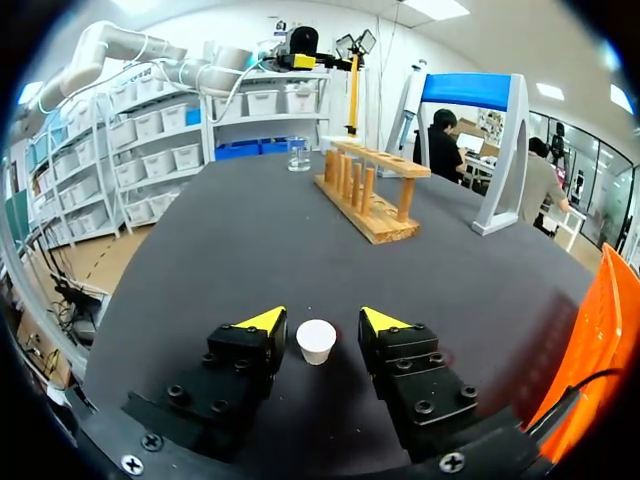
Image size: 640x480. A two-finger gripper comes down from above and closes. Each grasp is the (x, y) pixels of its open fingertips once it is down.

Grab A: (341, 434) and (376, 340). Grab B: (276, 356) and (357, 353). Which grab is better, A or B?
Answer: B

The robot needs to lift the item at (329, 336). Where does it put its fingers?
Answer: [[281, 350], [351, 348]]

